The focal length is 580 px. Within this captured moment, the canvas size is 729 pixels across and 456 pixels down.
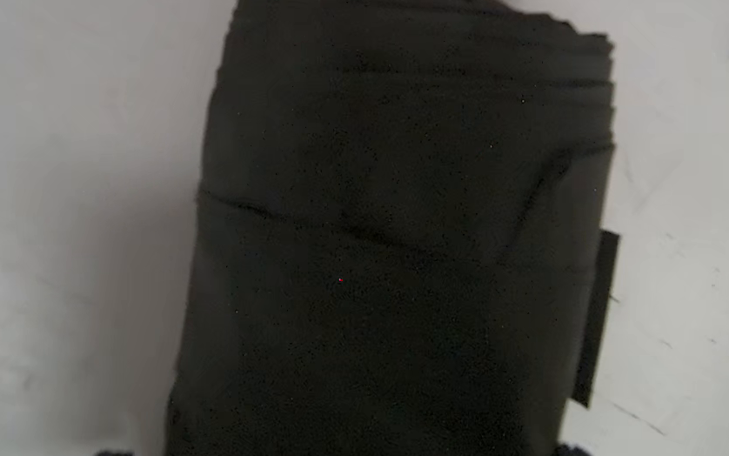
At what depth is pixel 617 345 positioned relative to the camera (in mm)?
134

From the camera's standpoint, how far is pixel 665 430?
143mm

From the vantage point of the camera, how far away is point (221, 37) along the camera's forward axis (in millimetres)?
99

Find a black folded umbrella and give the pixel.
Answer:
(401, 264)

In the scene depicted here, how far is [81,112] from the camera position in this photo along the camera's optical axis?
96 millimetres

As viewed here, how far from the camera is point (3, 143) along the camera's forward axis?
0.094 m

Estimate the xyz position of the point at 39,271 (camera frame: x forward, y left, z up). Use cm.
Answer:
(10.0, 5.6, -0.6)

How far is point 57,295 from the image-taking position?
4.01 inches

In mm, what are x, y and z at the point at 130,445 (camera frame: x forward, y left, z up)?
(112, 43, -36)

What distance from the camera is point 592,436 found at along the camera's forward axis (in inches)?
5.43

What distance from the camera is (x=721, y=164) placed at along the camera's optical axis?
0.131m
